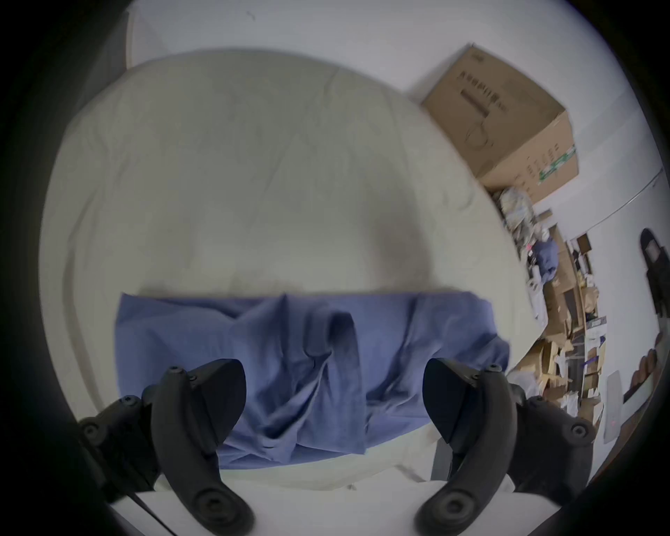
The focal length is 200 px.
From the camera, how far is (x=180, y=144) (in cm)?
19.9

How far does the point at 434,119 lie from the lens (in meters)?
0.503

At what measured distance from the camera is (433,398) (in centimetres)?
7.7

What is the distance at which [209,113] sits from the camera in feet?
0.764
